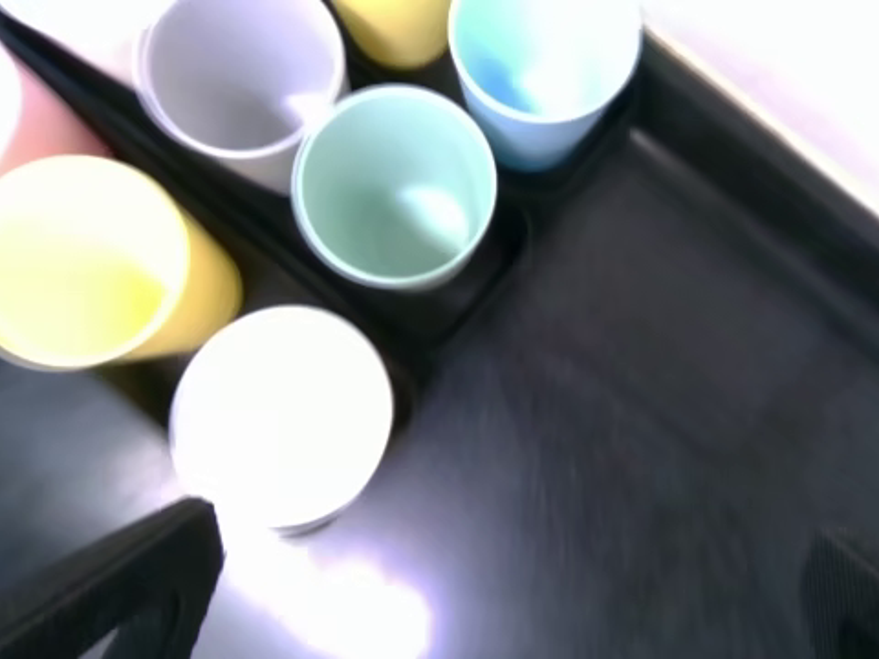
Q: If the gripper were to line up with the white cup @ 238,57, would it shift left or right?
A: left
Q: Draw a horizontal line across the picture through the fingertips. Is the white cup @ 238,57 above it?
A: yes
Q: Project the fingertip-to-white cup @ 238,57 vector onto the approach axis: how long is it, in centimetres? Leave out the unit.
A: 19.9
